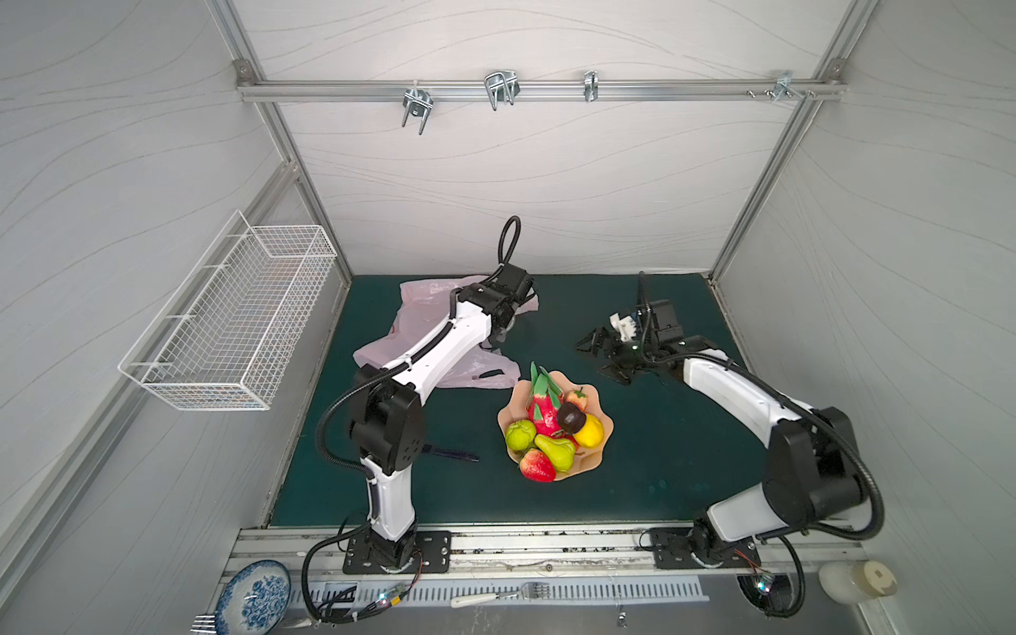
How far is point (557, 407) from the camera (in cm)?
84.7
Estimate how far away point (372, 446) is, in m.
0.509
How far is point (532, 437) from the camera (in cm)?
81.7
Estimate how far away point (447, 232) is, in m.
1.120
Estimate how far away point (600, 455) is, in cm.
81.9
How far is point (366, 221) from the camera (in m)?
1.121
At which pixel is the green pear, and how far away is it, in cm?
(560, 452), 80.4 cm
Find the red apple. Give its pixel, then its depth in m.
(534, 463), 0.770 m
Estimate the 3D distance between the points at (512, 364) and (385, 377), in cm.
47.3
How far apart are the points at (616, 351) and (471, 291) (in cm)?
32.7
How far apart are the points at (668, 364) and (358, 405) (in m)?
0.482
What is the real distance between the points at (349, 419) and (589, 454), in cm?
52.4
